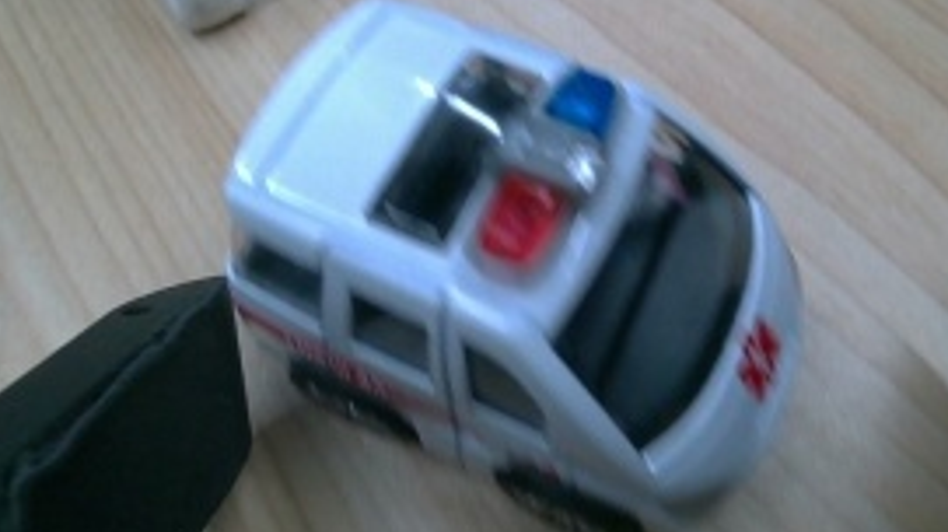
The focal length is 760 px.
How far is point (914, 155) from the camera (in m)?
0.116
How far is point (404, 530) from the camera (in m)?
0.092
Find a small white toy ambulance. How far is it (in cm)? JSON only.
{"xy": [512, 271], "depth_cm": 7.8}
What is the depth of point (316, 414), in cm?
9.8
